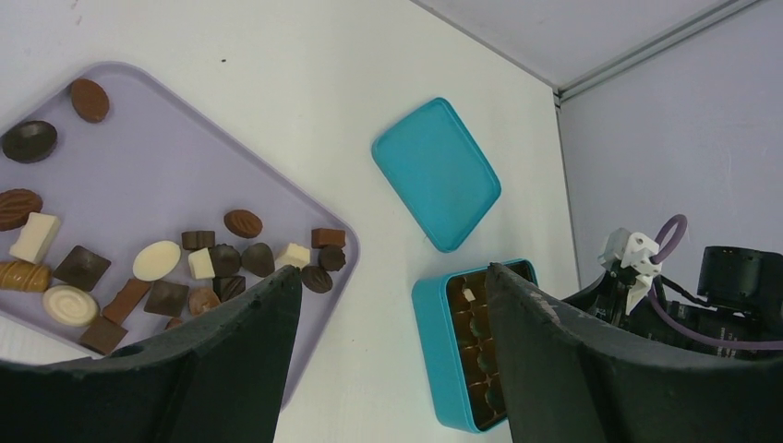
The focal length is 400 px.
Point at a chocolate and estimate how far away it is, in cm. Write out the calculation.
Position in the image: (30, 137)
Edges: (29, 121), (29, 162)
Size in pixels = 162 - 121 = 41 px
True size: about 3.1 cm
Depth = focal length * true size / size in pixels = 400 * 3.1 / 41 = 30.2 cm
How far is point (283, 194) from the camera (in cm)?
42.7
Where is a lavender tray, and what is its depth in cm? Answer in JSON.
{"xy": [145, 174], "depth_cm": 35.1}
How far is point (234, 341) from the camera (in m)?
0.087
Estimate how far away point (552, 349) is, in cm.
8.6
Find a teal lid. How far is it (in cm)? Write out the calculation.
Position in the image: (427, 156)
Edges: (403, 118), (475, 226)
Size in pixels = sqrt((475 - 403)^2 + (226 - 118)^2) = 130 px
True size: about 19.0 cm
Depth = focal length * true size / size in pixels = 400 * 19.0 / 130 = 58.5 cm
